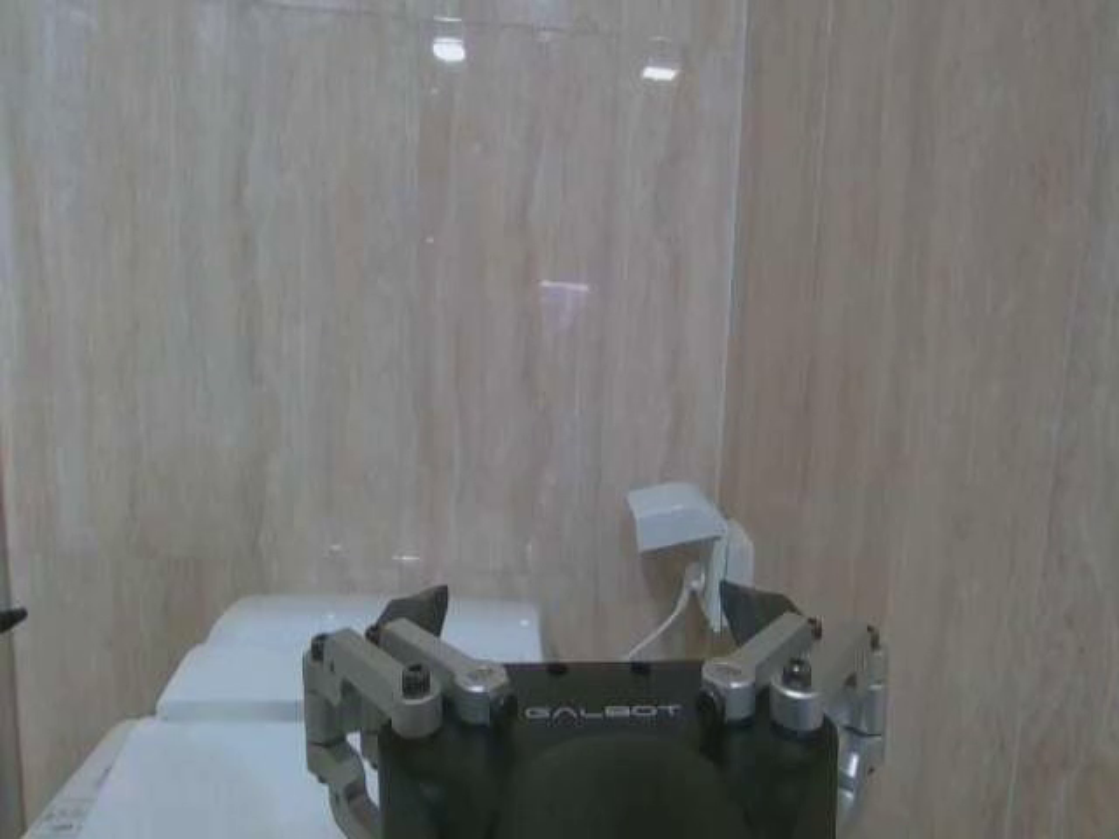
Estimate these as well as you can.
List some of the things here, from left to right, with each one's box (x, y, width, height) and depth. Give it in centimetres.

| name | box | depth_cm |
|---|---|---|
| white plastic appliance | [28, 596, 514, 243] | 53.9 |
| white wall socket cover | [628, 482, 99, 72] | 74.5 |

